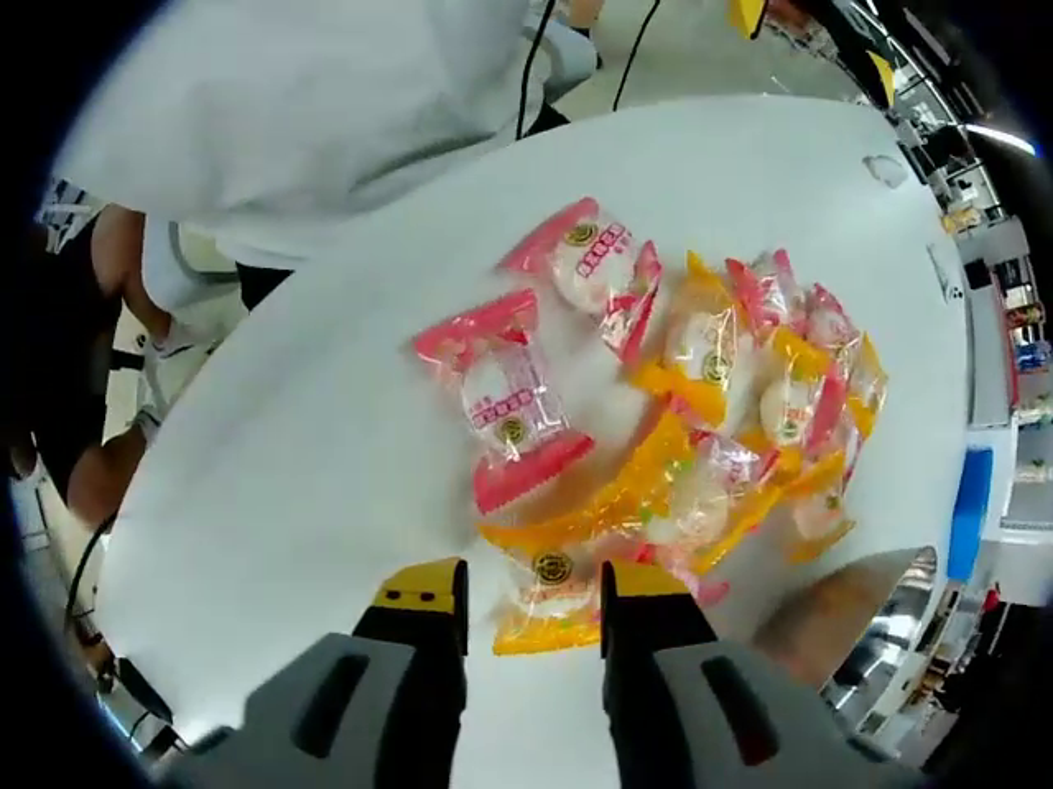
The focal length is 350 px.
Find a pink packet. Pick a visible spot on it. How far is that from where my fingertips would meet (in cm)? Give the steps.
Where the fingertips would meet: at (571, 537), depth: about 12.8 cm
Pink packet: at (484, 354), depth: about 11.9 cm
Ahead = object depth - fingertip depth = 11.9 - 12.8 = -0.9 cm
Right of the fingertips: about -3.2 cm
Down from the fingertips: about -7.0 cm
Straight-line distance = sqrt(ahead^2 + right^2 + down^2) = sqrt((-0.9)^2 + (-3.2)^2 + (-7.0)^2) = 7.7 cm
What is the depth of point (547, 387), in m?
0.121
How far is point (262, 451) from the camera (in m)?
0.115
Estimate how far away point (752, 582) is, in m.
0.153
